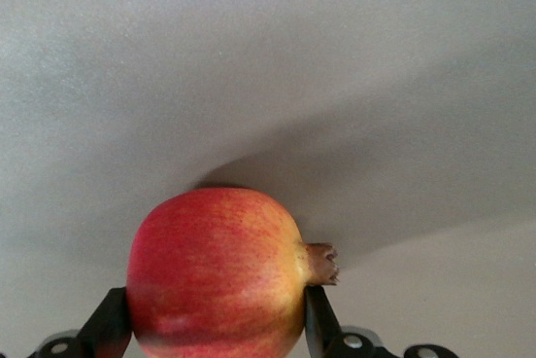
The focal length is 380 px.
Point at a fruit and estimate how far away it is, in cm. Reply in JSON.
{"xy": [221, 266], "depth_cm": 12.5}
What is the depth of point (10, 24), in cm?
15.1
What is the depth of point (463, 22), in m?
0.139
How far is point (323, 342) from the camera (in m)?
0.117
